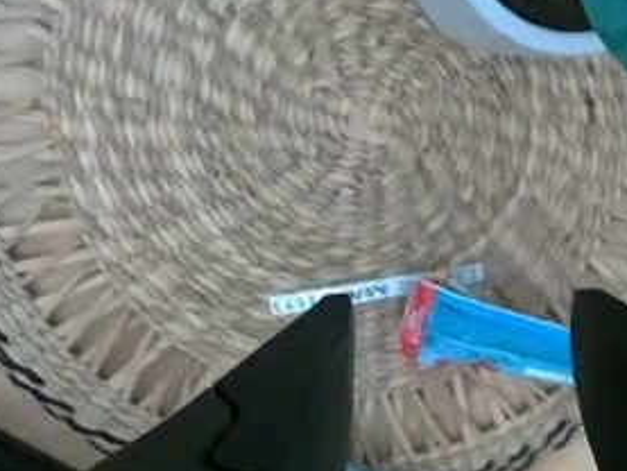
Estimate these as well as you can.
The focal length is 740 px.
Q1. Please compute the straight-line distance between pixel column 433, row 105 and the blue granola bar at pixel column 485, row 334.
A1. Close to 0.100 m.

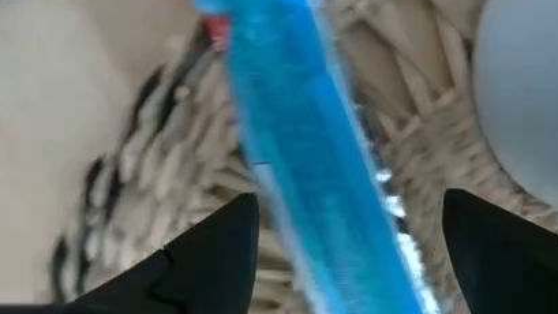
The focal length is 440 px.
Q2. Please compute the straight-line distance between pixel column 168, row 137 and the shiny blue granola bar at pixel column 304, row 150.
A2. Close to 0.047 m.

